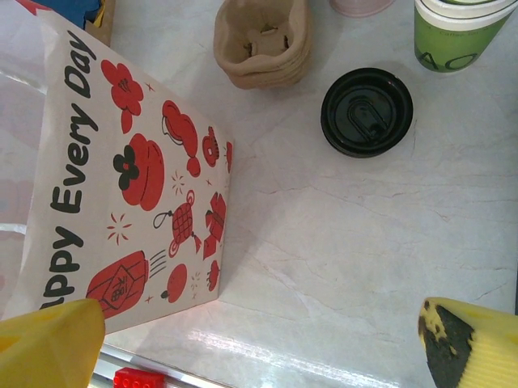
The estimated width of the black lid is 9.1 centimeters.
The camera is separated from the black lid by 34.2 centimeters.
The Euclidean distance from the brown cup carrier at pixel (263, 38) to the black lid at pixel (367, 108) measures 15.6 centimeters.
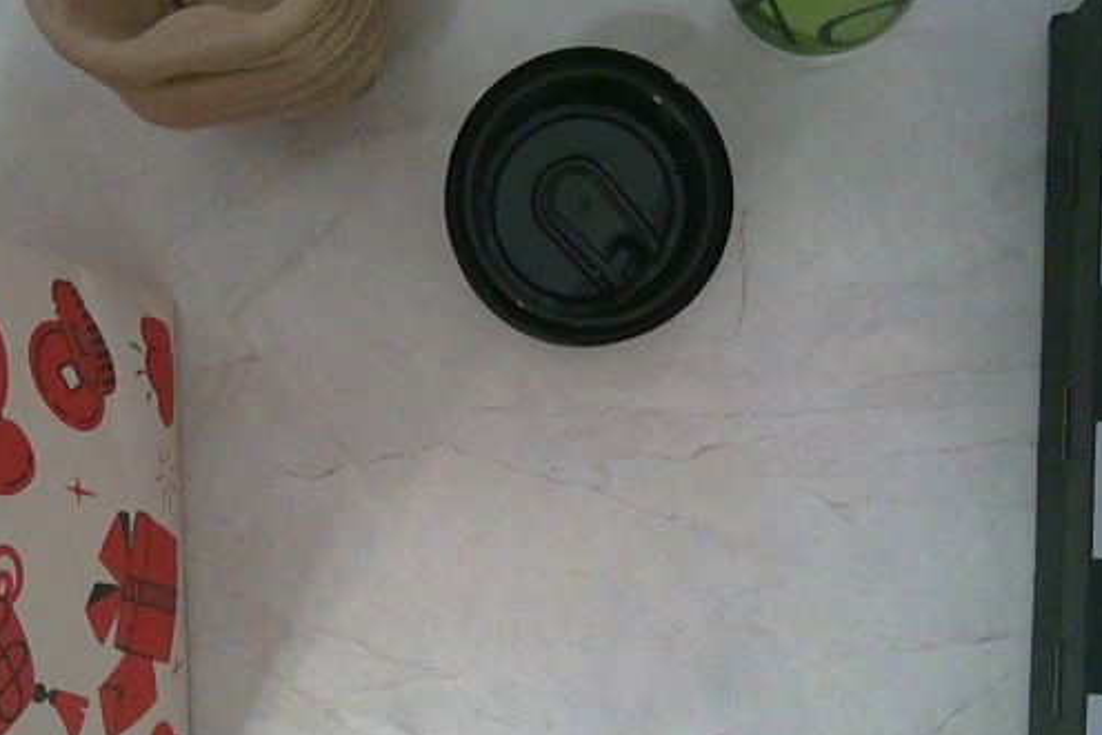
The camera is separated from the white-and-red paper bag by 22.7 centimeters.
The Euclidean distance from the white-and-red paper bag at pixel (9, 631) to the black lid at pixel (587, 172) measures 21.8 centimeters.
